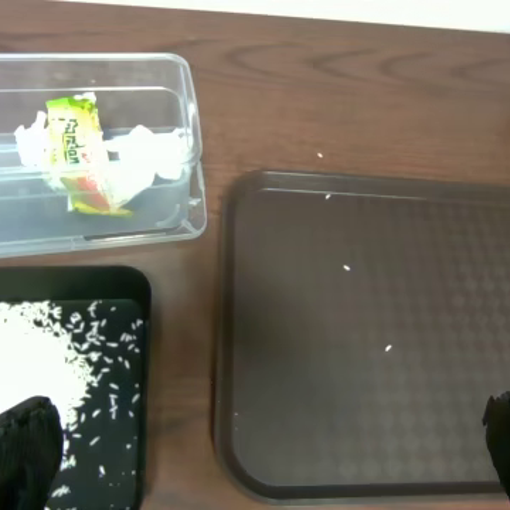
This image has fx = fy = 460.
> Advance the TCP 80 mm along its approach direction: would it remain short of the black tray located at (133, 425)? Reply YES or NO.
YES
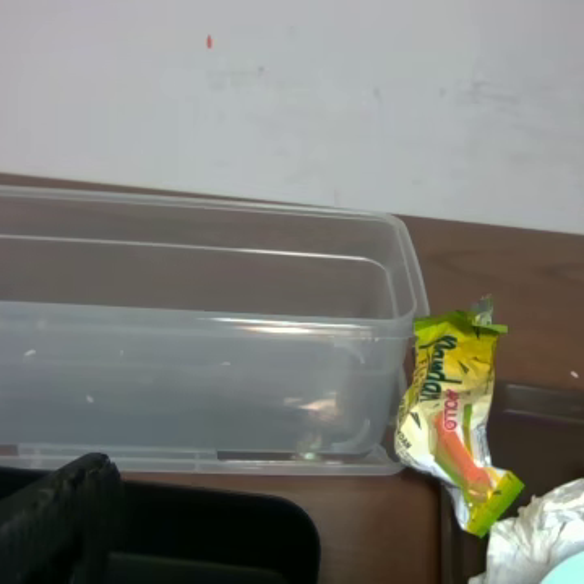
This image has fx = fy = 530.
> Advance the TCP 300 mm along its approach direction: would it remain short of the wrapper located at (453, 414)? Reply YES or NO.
NO
